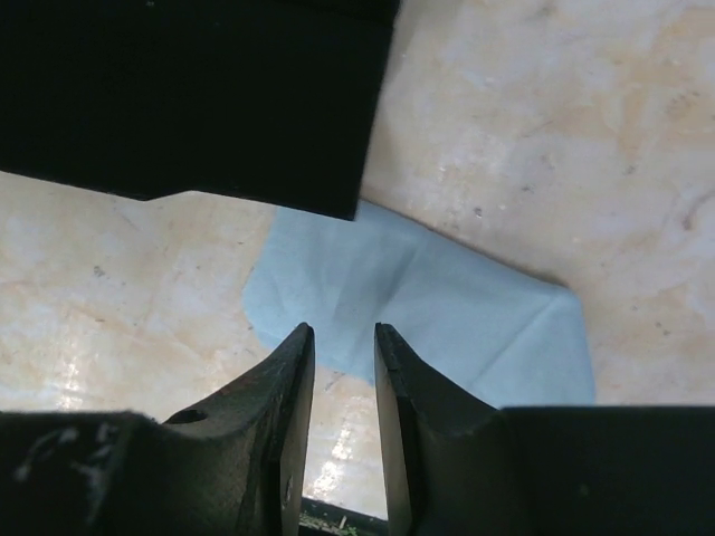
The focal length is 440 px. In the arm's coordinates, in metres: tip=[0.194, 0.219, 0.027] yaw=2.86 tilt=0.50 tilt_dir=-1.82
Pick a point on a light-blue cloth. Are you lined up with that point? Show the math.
Light-blue cloth: pixel (503, 332)
Spot straight below the gripper: (348, 308)
Error right in the picture: about 0.059 m
Error up in the picture: about -0.010 m
Picture right, in the arm's axes = (cos(yaw), sin(yaw)) = (cos(2.86), sin(2.86)) = (-0.961, 0.278)
Picture up, in the arm's axes = (-sin(yaw), cos(yaw)) = (-0.278, -0.961)
Move = error right * picture right + error up * picture up = 0.059 * (-0.961, 0.278) + (-0.010) * (-0.278, -0.961) = (-0.054, 0.026) m
New position = tip + move = (0.194, 0.219) + (-0.054, 0.026) = (0.140, 0.245) m
Distance to move = sqrt((-0.054)^2 + 0.026^2) = 0.060 m
Lined up (within 0.02 m)? 0.060 >= 0.02, so no
